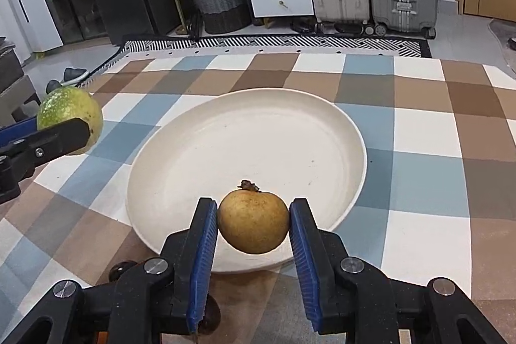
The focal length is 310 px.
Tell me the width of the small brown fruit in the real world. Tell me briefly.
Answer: My estimate is 1.1 inches.
